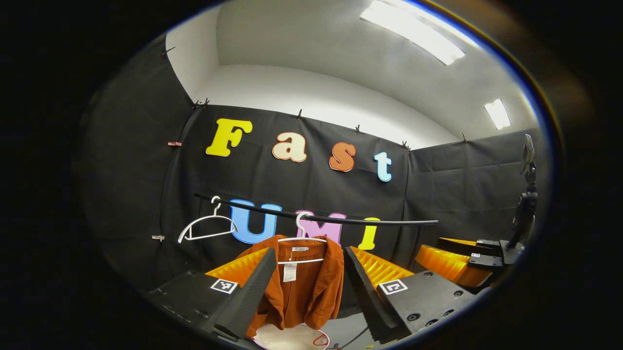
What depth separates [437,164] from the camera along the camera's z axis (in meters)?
0.802

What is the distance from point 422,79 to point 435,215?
1952 millimetres

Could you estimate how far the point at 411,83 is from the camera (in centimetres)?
143.1

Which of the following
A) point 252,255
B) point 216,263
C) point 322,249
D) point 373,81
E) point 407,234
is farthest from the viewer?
point 373,81

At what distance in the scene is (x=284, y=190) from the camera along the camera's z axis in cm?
96.2

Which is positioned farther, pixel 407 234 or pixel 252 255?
pixel 407 234

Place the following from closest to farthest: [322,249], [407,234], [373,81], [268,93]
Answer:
[322,249], [407,234], [268,93], [373,81]

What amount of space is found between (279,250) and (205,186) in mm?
737

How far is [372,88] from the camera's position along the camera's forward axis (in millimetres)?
1818

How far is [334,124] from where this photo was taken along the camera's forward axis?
117.2cm

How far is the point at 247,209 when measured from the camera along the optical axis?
20.32 inches

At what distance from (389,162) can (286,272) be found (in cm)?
116.1

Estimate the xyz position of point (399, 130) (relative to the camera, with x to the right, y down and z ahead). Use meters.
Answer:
(1.080, -0.660, 1.601)

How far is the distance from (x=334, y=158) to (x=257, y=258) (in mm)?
1029

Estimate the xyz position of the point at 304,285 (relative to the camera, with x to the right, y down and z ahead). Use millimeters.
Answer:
(-24, 456, 447)

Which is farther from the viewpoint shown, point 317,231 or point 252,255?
point 317,231

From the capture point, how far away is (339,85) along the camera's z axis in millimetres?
1681

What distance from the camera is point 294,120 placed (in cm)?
110.0

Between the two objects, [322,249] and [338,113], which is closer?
[322,249]

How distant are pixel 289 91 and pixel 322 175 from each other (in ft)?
3.904

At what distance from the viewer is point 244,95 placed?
1293 mm

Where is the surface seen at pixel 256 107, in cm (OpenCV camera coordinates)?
(-46.5, -68.1, 114.4)

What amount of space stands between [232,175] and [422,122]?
248.9cm
